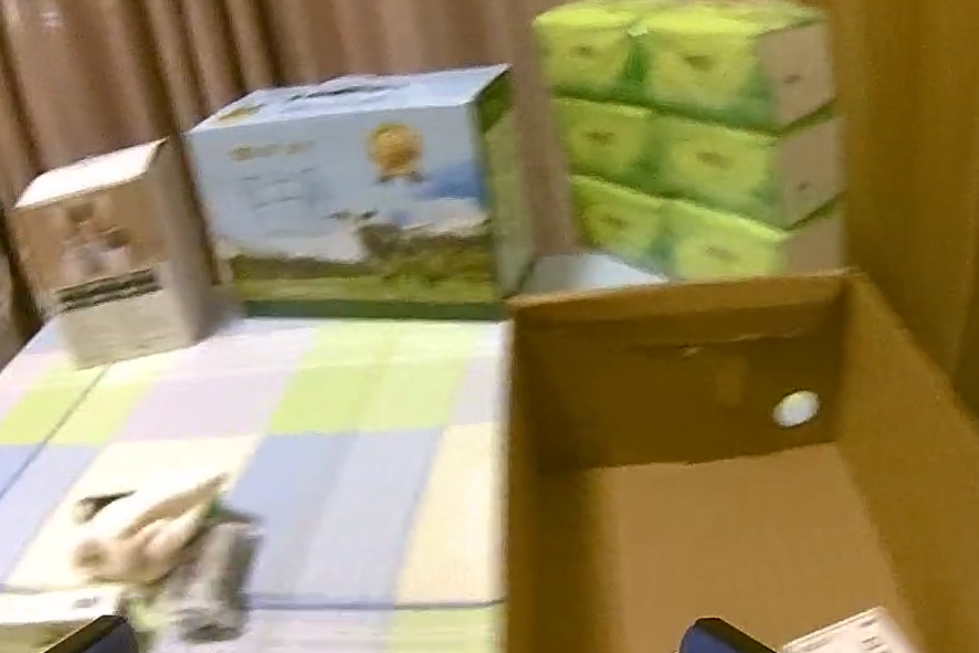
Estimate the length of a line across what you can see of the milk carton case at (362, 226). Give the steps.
Real span ≈ 22.5 cm
Edges: (344, 77), (373, 314)
Span in pixels = √((373 - 344)² + (314 - 77)²) = 239 px
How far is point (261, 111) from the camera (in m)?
0.725
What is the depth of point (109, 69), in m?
1.570
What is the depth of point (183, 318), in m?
0.783
